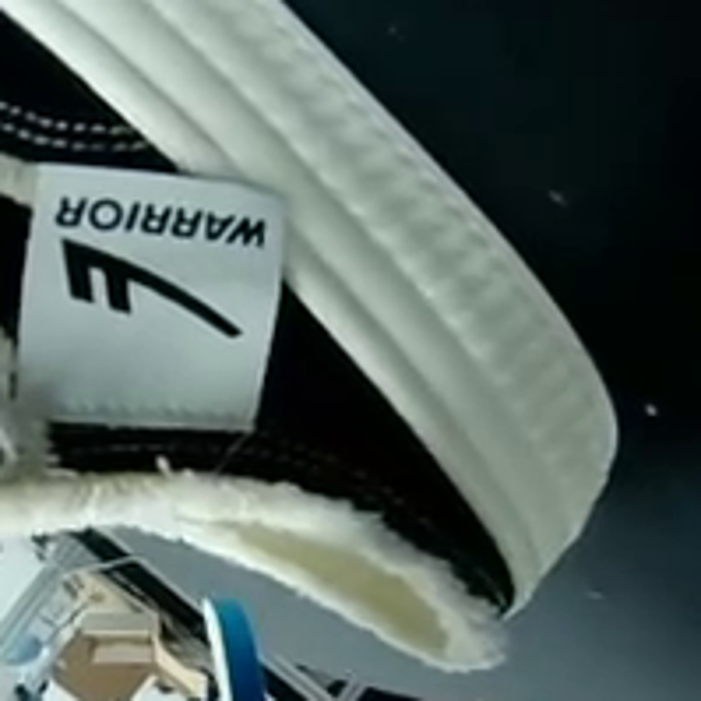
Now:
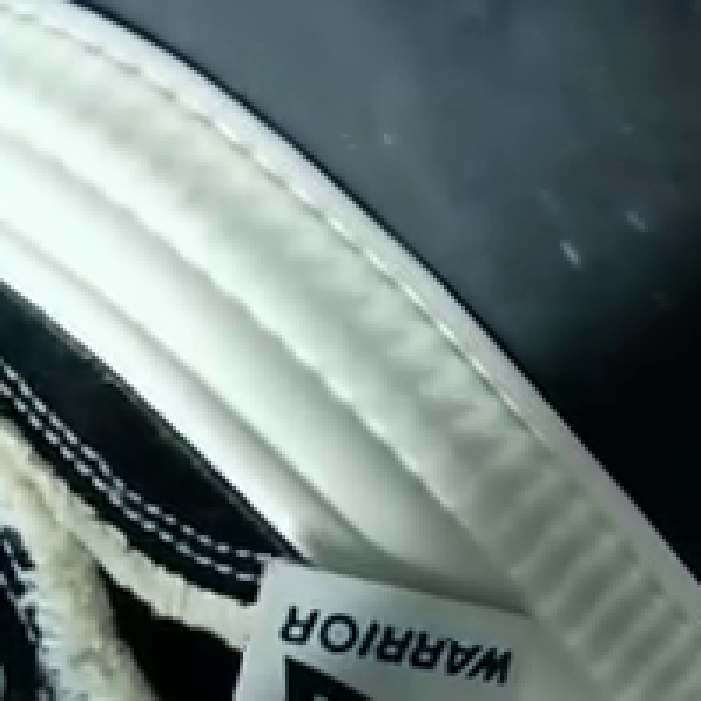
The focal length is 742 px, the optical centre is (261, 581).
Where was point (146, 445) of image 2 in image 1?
[3, 56]
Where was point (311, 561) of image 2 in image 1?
[135, 123]
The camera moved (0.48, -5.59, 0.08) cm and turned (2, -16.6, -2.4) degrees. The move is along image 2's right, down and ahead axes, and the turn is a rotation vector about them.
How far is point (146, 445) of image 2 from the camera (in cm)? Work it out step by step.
Same point in image 1: (3, 56)
Lens distortion: too large to triangulate
Depth: about 8.8 cm
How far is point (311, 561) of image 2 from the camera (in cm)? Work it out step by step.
Same point in image 1: (135, 123)
Lens distortion: too large to triangulate
Depth: about 8.6 cm
